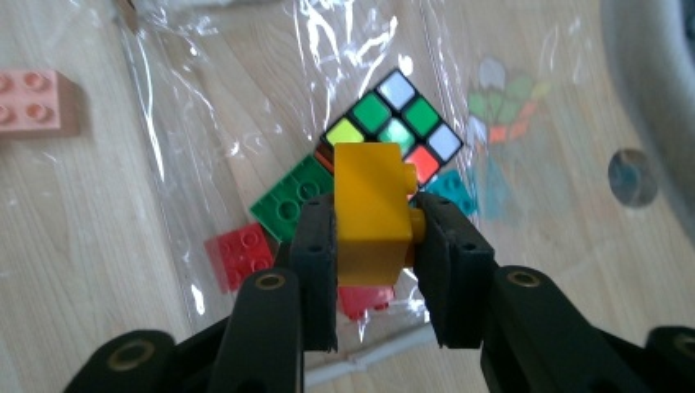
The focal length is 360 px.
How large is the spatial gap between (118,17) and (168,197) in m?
0.109

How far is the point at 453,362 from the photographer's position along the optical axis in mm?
246

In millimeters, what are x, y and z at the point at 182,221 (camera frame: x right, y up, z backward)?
(-97, -15, -211)

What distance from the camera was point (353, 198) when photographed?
99 mm

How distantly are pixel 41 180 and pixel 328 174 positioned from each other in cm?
15.8

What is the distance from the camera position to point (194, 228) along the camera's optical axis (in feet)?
0.695

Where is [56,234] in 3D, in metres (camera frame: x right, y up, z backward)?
(-0.160, -0.021, -0.195)

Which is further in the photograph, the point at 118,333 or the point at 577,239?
the point at 577,239

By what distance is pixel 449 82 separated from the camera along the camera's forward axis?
0.256 m

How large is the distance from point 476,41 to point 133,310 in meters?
0.288

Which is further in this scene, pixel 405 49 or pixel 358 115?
pixel 405 49

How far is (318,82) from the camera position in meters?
0.233

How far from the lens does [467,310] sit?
0.244ft

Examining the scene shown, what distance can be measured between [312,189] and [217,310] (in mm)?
92

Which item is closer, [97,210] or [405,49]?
[97,210]

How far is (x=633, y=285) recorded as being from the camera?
0.285 m

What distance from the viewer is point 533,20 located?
0.903ft

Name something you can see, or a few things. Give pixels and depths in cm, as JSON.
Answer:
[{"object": "yellow brick", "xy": [371, 213], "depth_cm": 9.6}]
